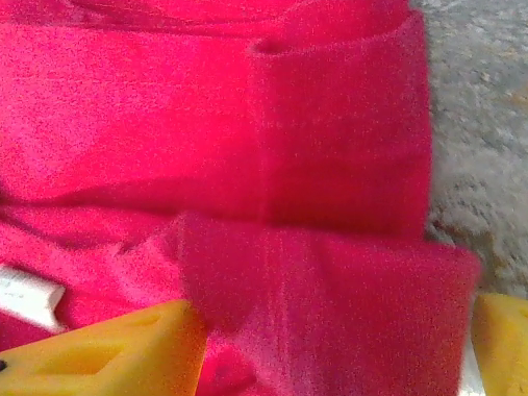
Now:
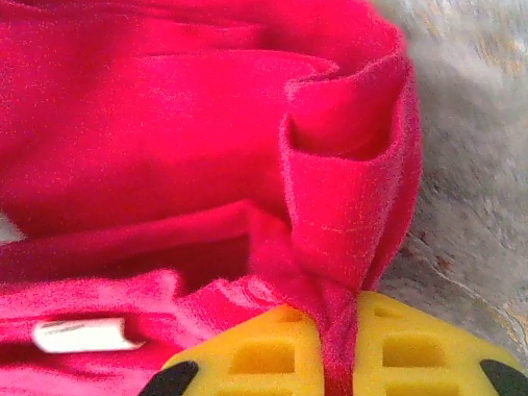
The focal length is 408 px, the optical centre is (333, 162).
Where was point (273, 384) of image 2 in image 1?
on the gripper
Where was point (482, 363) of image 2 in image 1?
on the gripper
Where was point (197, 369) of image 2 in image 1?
on the gripper
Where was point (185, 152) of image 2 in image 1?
out of view
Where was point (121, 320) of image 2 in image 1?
moved
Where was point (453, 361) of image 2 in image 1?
on the gripper
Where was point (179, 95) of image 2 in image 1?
out of view
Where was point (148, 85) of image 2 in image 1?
out of view
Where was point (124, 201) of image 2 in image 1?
out of view
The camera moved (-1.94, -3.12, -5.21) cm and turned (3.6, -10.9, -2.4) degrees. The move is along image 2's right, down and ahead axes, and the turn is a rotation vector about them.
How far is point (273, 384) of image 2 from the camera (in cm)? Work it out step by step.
Match in image 1: it moves with the camera, so can't triangulate
Depth by eye ≈ 5.9 cm
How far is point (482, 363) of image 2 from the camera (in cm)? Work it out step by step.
Match in image 1: it moves with the camera, so can't triangulate
Depth by eye ≈ 6.2 cm
